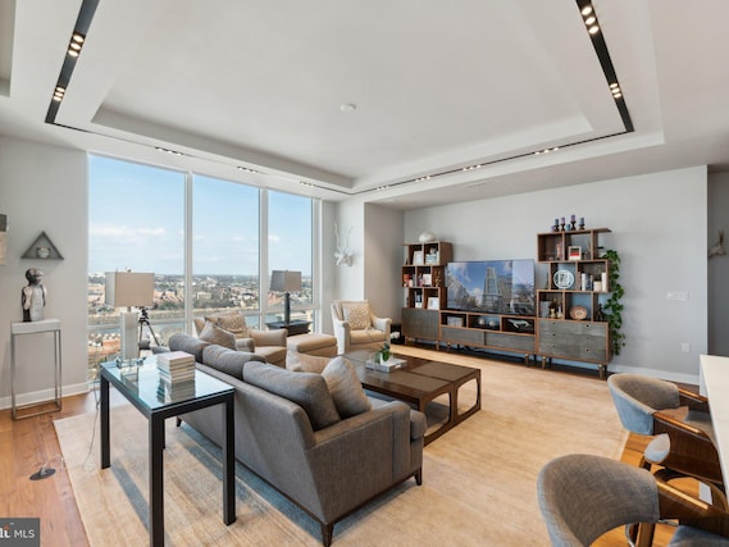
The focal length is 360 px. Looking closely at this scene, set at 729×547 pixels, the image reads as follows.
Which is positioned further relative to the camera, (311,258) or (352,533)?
(311,258)

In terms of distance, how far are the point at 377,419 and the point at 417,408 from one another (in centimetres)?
96

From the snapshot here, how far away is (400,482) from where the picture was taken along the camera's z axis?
218 centimetres

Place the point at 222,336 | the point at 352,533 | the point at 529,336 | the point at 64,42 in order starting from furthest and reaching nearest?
1. the point at 529,336
2. the point at 222,336
3. the point at 64,42
4. the point at 352,533

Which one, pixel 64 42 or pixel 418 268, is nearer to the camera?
pixel 64 42

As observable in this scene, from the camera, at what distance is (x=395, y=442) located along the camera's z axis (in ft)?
6.98

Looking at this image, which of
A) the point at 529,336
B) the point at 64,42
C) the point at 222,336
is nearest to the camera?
the point at 64,42

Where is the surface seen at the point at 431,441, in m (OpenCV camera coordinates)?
(0.54, 1.36, 2.91)

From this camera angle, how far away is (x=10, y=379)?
11.8 feet

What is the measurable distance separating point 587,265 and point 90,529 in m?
5.92

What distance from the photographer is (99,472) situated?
8.01 ft

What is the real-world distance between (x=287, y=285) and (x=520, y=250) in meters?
3.78

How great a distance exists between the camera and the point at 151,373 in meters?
2.34

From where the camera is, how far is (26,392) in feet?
12.2

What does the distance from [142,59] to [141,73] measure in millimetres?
219

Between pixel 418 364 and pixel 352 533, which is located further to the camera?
pixel 418 364

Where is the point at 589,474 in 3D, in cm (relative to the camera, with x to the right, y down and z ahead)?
(69, 61, 109)

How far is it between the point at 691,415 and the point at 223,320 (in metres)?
4.27

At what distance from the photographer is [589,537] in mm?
1023

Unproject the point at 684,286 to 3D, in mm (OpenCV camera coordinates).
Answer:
(4044, 161, 4545)

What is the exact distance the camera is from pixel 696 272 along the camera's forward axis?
4.47 metres

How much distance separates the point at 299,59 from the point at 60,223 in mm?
3311

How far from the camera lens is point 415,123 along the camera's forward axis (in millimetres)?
3849
